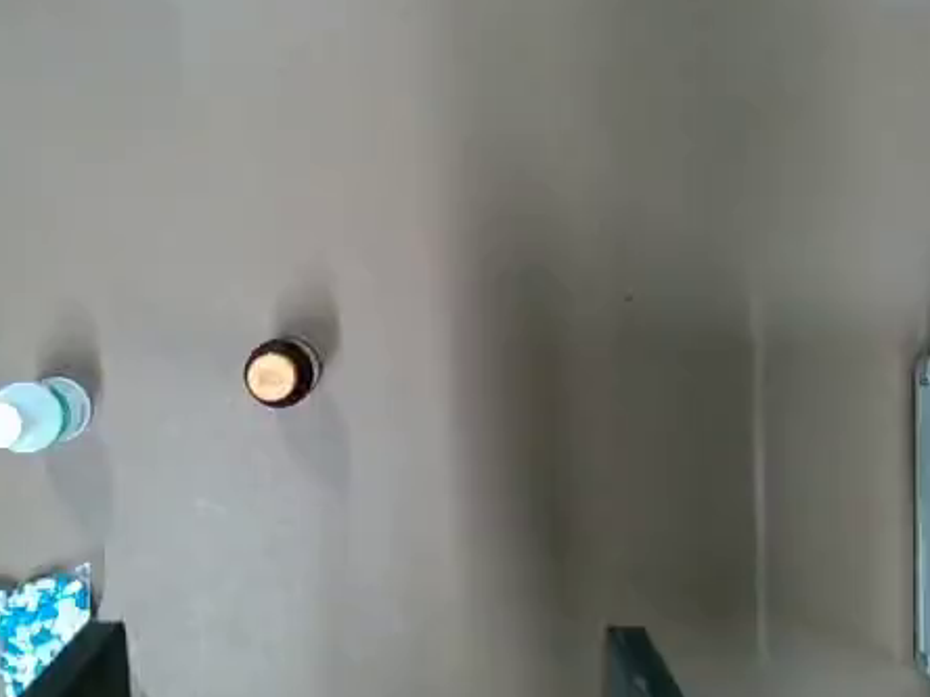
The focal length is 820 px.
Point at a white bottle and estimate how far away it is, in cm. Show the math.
Pixel: (26, 417)
Endpoints: (27, 381), (38, 451)
Apparent size = √((38 - 27)² + (451 - 381)²) = 71 px
True size ≈ 4.7 cm
Distance from the camera = focal length · true size / apparent size = 820 · 4.7 / 71 = 54.3 cm
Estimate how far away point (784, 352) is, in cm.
60.7
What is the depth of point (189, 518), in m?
0.601
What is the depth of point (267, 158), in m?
0.589
